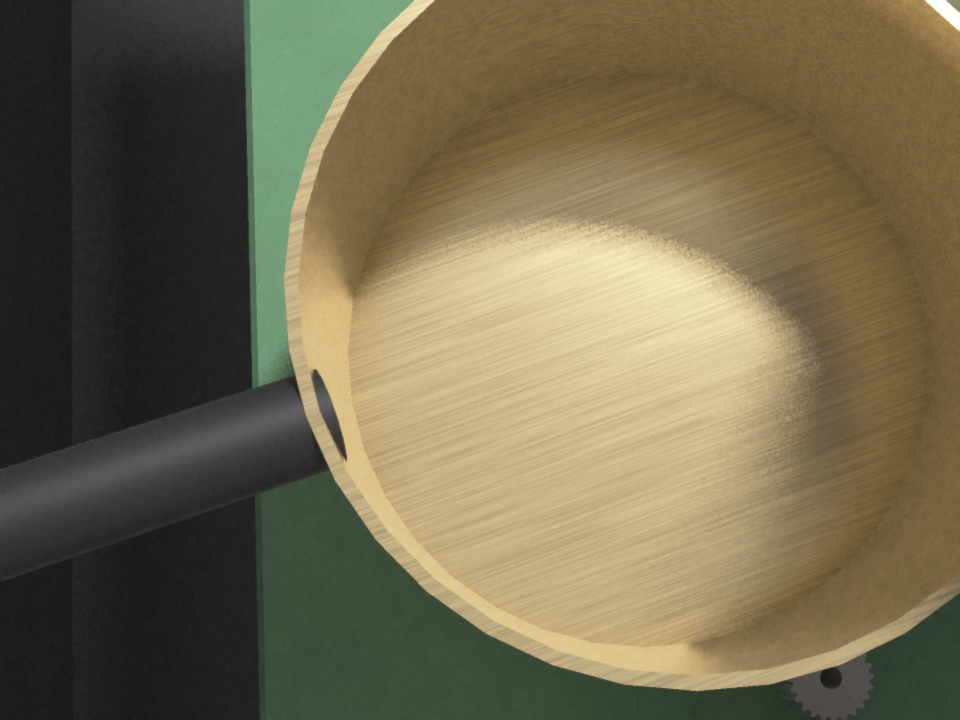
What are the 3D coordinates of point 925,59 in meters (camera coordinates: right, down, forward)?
(0.103, -0.069, 0.334)

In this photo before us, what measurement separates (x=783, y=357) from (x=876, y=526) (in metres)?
0.051

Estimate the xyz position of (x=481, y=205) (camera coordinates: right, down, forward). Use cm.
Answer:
(0.0, -4.3, 40.2)

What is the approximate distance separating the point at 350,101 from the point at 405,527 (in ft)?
0.396

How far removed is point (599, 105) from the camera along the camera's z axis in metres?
0.407

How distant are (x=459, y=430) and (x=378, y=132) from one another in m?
0.088

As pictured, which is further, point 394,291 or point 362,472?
point 394,291

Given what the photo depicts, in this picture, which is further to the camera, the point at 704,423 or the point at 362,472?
the point at 704,423

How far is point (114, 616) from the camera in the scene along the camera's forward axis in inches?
40.31

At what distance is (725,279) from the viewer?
15.71 inches

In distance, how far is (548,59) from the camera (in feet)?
1.274

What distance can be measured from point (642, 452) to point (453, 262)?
0.073m

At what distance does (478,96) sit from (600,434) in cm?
9.7

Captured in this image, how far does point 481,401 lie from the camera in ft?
1.290

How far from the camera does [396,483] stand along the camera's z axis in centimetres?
39.0

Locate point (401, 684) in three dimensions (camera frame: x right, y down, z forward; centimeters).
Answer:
(-2.1, 8.6, 38.5)

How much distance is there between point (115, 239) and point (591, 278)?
736 millimetres

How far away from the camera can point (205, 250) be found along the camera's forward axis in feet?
3.500

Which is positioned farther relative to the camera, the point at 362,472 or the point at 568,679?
the point at 568,679

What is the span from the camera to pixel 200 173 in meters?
1.076

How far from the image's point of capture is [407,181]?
1.319 feet
